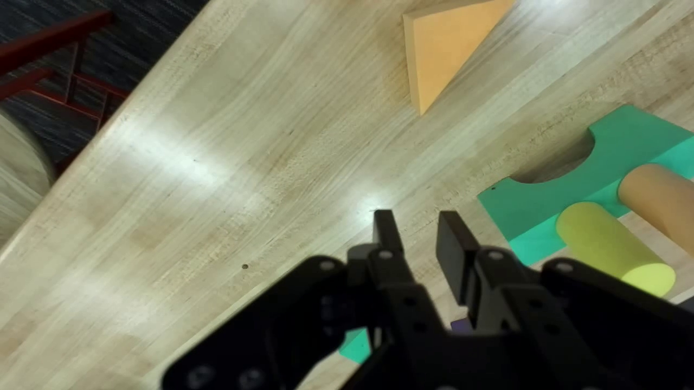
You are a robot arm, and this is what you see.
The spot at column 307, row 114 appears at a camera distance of 0.336 m.
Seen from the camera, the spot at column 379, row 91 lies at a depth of 0.330 m.
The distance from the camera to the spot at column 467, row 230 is 0.148 m.
